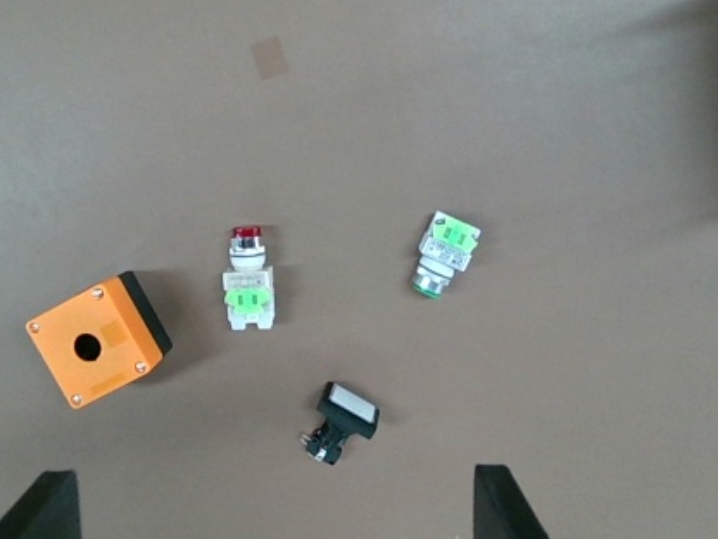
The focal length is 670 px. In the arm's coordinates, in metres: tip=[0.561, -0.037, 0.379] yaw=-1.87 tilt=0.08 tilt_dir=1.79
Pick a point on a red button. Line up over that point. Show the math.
Red button: at (244, 284)
Going straight down, the gripper lands at: (343, 245)
Gap right in the picture ~ -0.077 m
Gap up in the picture ~ -0.026 m
Picture right, in the arm's axes = (cos(yaw), sin(yaw)) = (cos(-1.87), sin(-1.87)) = (-0.295, -0.956)
Picture up, in the arm's axes = (-sin(yaw), cos(yaw)) = (0.956, -0.295)
Move = gap right * picture right + gap up * picture up = -0.077 * (-0.295, -0.956) + (-0.026) * (0.956, -0.295) = (-0.002, 0.081) m
Target = tip + move = (0.561, -0.037) + (-0.002, 0.081) = (0.559, 0.044) m
Distance to move = sqrt((-0.002)**2 + 0.081**2) = 0.081 m
Lined up to begin with (within 0.02 m)? 0.081 >= 0.02, so no
